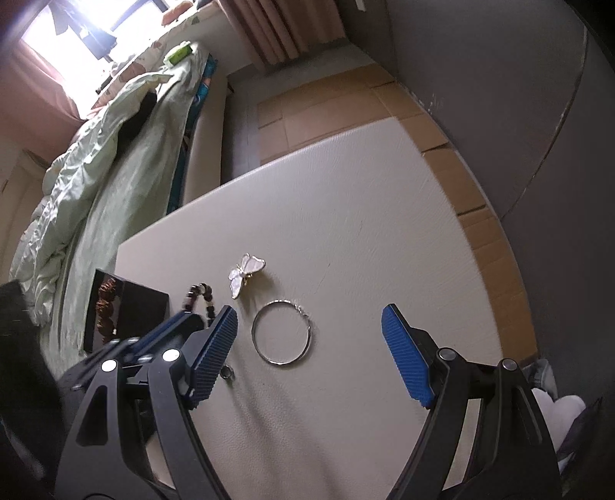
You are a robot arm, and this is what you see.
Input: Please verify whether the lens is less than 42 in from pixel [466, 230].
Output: yes
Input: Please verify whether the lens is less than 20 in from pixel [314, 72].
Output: no
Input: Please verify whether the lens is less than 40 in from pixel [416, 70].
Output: yes
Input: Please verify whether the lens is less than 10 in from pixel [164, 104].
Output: no
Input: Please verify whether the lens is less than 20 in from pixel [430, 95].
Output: no
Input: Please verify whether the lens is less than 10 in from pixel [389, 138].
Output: yes
